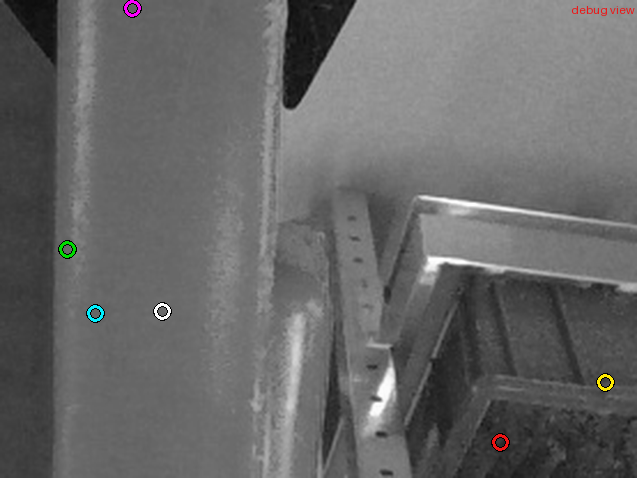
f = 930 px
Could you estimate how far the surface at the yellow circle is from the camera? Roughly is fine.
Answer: 90 centimeters
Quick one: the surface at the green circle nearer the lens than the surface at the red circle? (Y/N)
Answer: Y
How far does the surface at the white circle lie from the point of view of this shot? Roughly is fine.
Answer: 7 centimeters
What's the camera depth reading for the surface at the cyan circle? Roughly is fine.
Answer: 7 centimeters
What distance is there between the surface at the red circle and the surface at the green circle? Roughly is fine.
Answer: 105 centimeters
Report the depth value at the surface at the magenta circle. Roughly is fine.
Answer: 6 centimeters
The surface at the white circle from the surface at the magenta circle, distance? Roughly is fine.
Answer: 2 centimeters
